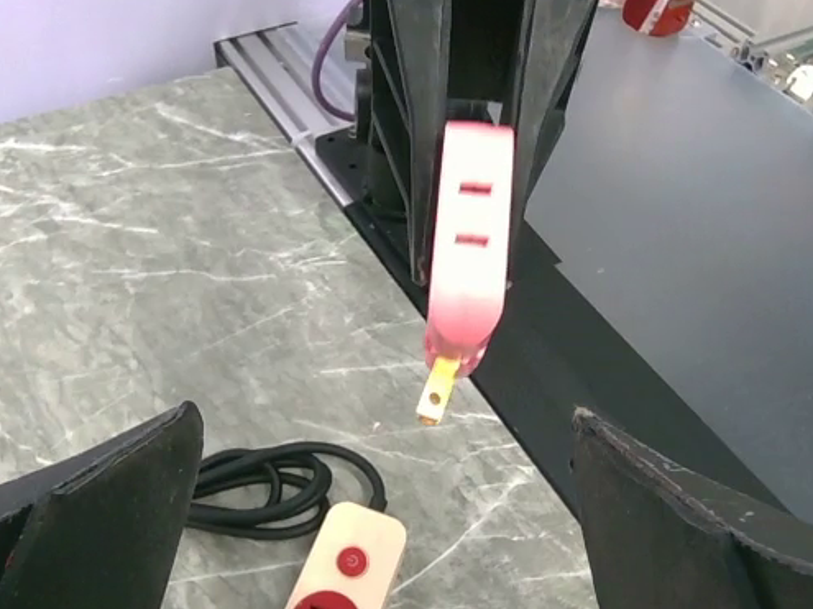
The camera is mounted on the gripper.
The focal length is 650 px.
What's the straight-line gap from fingertip to the power strip located at (334, 590), in cm?
The gap is 20.9 cm.
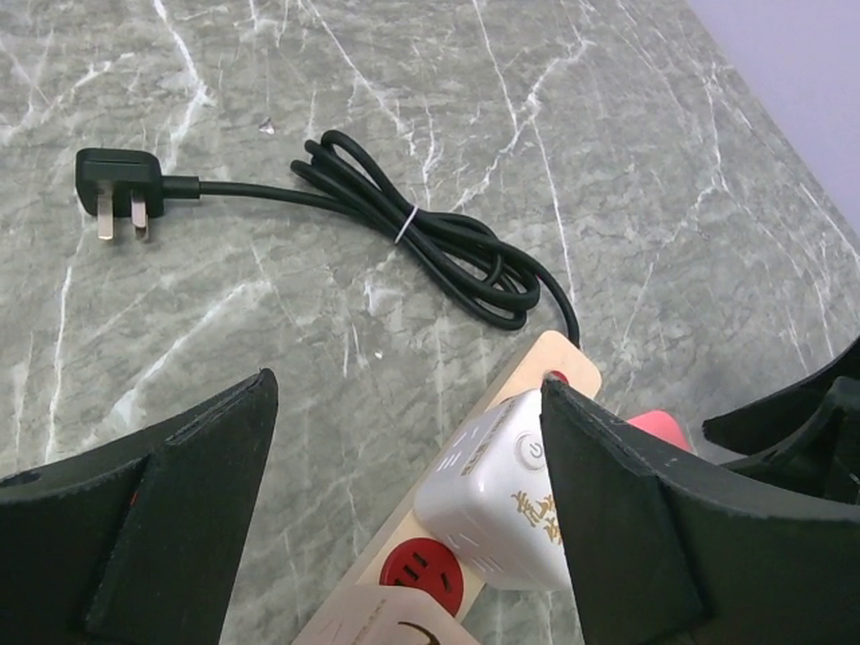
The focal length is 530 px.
What's the straight-line gap from fingertip to the white cube adapter located at (518, 491), in cm?
The gap is 6.3 cm.
